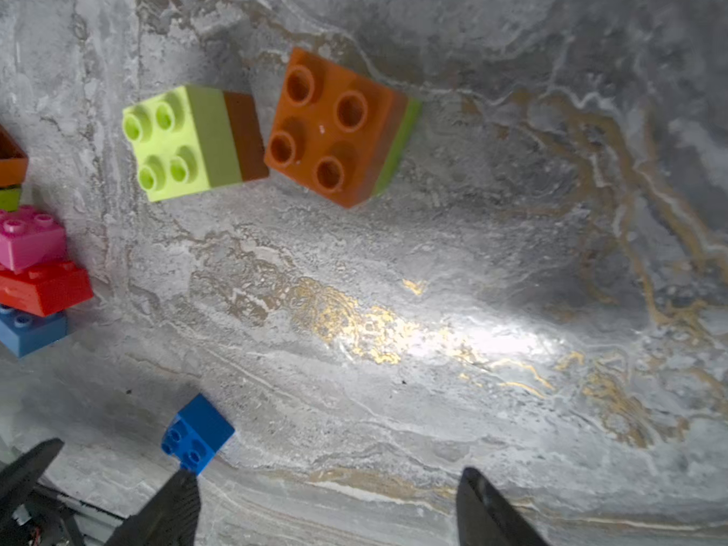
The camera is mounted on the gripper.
Looking from the camera, where would a wedge on the blue lego brick at (22, 330) stop it from drifting sideways into the square lime green brick at (177, 130), left or right?
Answer: right
Looking from the camera, on which side of the blue lego brick at (22, 330) would you fail to find the square lime green brick at (177, 130), left or right?
Answer: left
